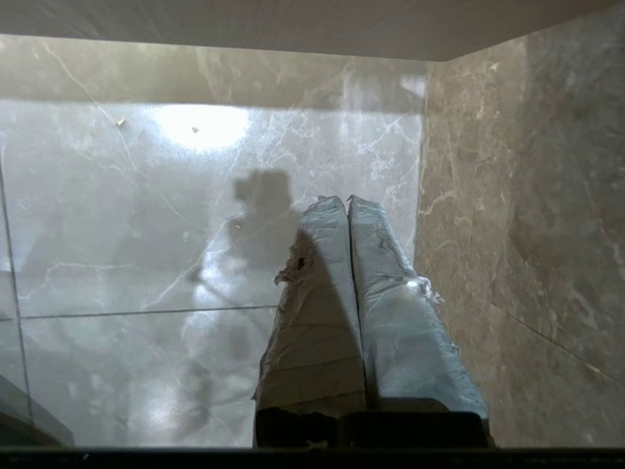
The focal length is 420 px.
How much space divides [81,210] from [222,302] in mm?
227

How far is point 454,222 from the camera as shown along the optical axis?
53.2 cm

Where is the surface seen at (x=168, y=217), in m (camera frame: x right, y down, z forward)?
(-0.196, -0.023, 0.572)

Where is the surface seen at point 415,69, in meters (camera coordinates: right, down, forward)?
(0.146, -0.234, 0.595)

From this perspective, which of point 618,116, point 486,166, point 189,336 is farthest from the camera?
point 189,336

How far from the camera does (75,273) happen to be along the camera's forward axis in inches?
22.19

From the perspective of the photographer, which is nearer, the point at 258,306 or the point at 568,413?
the point at 568,413

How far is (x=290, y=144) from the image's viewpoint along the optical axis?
1.913 feet

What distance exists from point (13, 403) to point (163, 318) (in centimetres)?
24.3

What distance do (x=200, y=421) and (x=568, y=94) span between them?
640 mm

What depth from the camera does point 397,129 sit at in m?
0.607

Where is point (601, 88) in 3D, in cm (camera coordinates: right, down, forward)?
(22.4, -11.3, 32.2)

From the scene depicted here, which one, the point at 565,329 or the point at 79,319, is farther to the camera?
the point at 79,319

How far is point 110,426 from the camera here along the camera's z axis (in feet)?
2.050

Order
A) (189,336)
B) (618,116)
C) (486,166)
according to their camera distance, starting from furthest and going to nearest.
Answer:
(189,336) → (486,166) → (618,116)

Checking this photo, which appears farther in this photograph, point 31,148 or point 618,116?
point 31,148

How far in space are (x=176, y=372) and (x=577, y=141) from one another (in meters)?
0.580

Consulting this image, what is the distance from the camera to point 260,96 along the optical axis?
1.846ft

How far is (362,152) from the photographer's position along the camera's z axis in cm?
60.5

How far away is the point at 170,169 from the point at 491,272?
1.376 ft

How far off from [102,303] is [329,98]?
426mm

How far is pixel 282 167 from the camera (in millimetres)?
587

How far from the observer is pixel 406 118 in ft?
1.990
